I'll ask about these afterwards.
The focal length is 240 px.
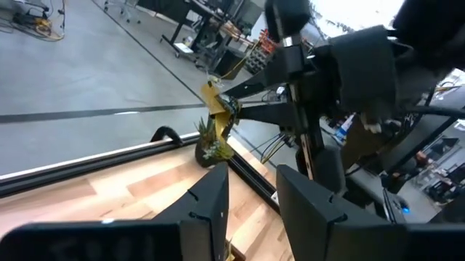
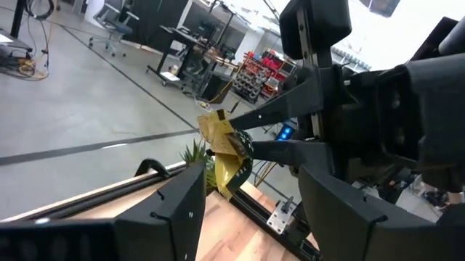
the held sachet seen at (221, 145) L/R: left
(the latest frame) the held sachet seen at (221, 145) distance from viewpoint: 13.5 centimetres
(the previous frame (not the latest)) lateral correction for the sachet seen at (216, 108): 2.5 centimetres left
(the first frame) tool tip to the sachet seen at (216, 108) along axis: 9.8 centimetres
